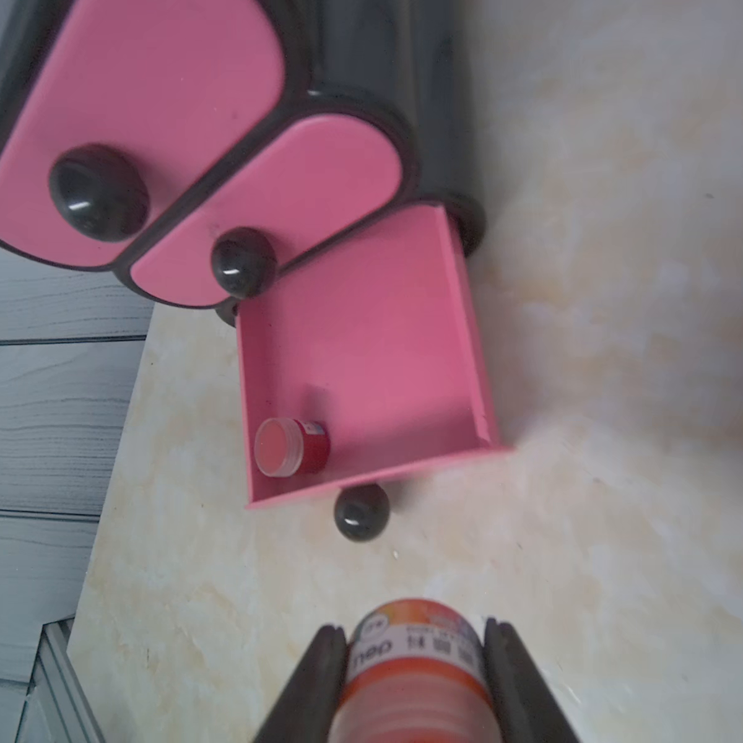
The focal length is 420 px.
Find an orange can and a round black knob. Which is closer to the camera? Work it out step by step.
Orange can: pixel (413, 692), depth ~ 7.2 cm
Round black knob: pixel (96, 184), depth ~ 14.2 cm
Comparison: 7.2 < 14.2
Closer: orange can
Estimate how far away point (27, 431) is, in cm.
46.9
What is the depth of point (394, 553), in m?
0.238
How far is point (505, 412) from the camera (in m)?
0.209
